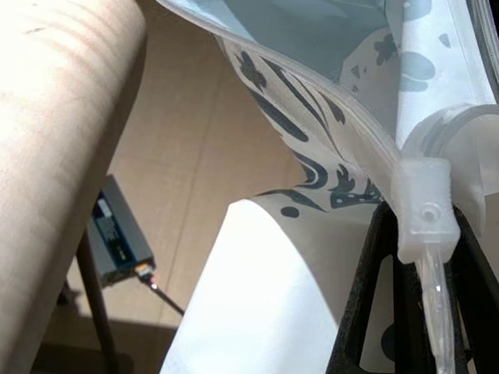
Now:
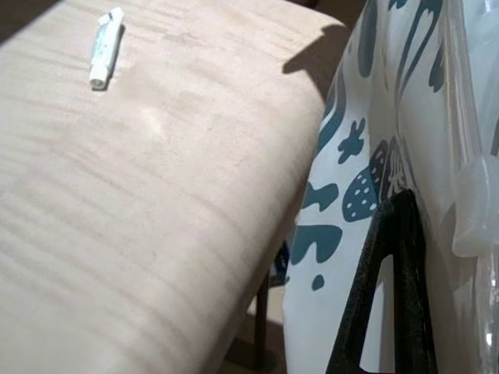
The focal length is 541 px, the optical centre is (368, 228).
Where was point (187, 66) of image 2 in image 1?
out of view
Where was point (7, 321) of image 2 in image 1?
out of view
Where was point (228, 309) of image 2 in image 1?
out of view
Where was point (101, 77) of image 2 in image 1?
out of view
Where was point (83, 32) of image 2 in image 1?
out of view
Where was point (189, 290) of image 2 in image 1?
out of view
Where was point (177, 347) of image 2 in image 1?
out of view
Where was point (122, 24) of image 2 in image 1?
out of view
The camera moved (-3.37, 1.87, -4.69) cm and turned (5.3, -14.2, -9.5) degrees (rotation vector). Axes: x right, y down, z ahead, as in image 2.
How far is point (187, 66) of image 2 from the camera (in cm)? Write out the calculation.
Same point in image 1: out of view, so can't triangulate
Depth ≈ 38.4 cm
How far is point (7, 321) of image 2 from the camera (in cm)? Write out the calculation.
Same point in image 1: out of view, so can't triangulate
Depth ≈ 25.5 cm
